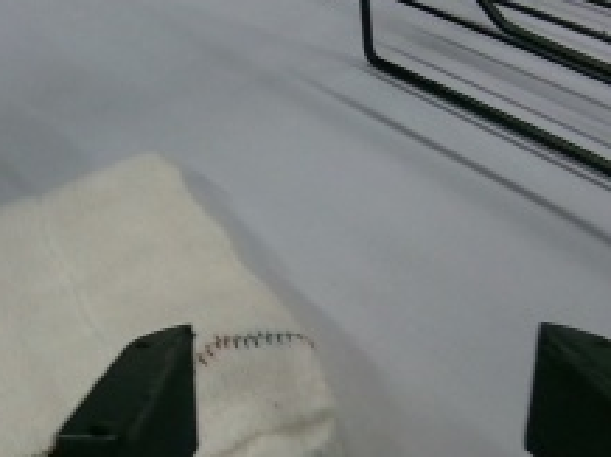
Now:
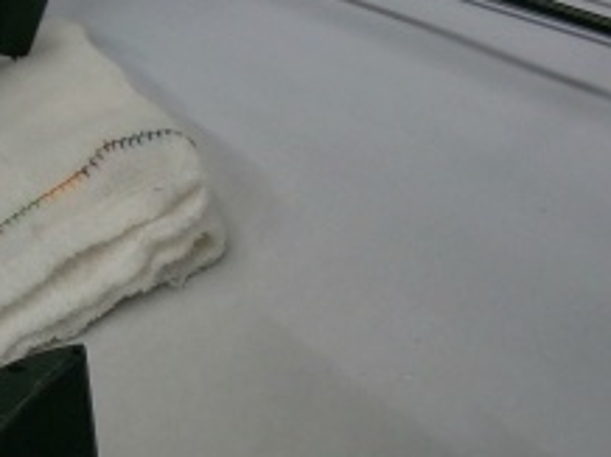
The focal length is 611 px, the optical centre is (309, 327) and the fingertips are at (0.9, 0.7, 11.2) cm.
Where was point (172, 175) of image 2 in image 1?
[294, 392]
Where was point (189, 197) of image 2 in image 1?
[314, 425]
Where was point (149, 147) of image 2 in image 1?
[268, 351]
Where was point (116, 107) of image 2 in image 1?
[225, 290]
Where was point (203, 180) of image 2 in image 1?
[331, 409]
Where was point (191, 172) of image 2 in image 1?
[321, 399]
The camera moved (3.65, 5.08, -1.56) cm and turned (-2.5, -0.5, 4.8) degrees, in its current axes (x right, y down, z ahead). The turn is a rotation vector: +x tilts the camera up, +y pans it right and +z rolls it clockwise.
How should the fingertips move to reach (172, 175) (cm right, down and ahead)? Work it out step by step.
Match in image 1: (294, 392)
Lens distortion: small
Corrected for the turn = (294, 392) rotated by (2.5, 0.5, -4.8) degrees = (304, 366)
Disparity in y = 366 − 175 = 191 px
Pixels from centre = 366 − 327 = 39 px
Depth = (focal length × move down − pixels from centre × move ahead) / disparity = (611 × 5.08 − 39 × (-1.56)) / 191 = (3103.88 − (-60.84)) / 191 = 3164.72 / 191 = 16.6 cm
Right of the camera = (x − centre x) × depth / focal length = (172 − 309) × 16.6 / 611 = -3.7 cm
Down from the camera = (y − centre y) × depth / focal length = (175 − 327) × 16.6 / 611 = -4.1 cm
From the fingertips = (right, down, depth) − fingertips = (-3.7, -4.1, 16.6) − (0.9, 0.7, 11.2) = (-4.6, -4.8, 5.4) cm
Between the fingers? no
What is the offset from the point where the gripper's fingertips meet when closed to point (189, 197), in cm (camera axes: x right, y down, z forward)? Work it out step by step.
Match in image 1: (314, 425)
Lens distortion: small
Corrected for the turn = (314, 425) rotated by (2.5, 0.5, -4.8) degrees = (326, 397)
Disparity in y = 397 − 197 = 200 px
Pixels from centre = 397 − 327 = 70 px
Depth = (focal length × move down − pixels from centre × move ahead) / disparity = (611 × 5.08 − 70 × (-1.56)) / 200 = (3103.88 − (-109.2)) / 200 = 3213.08 / 200 = 16.1 cm
Right of the camera = (x − centre x) × depth / focal length = (189 − 309) × 16.1 / 611 = -3.2 cm
Down from the camera = (y − centre y) × depth / focal length = (197 − 327) × 16.1 / 611 = -3.4 cm
From the fingertips = (right, down, depth) − fingertips = (-3.2, -3.4, 16.1) − (0.9, 0.7, 11.2) = (-4.1, -4.1, 4.9) cm
Between the fingers? no
